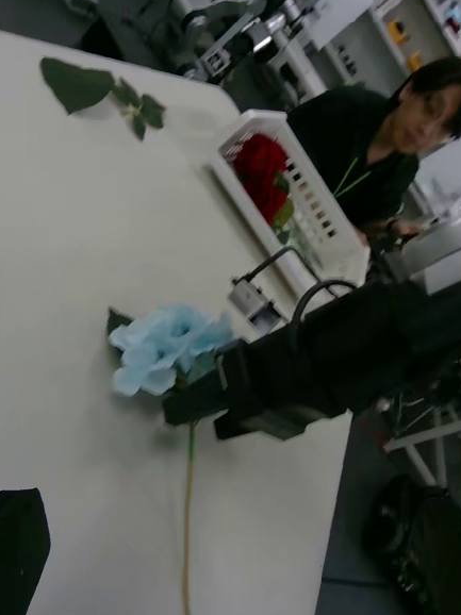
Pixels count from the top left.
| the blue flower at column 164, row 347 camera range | 37cm |
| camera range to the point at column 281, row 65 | 475cm |
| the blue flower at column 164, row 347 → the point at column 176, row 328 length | 2cm |
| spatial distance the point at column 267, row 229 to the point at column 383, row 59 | 537cm |
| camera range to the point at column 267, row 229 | 73cm |
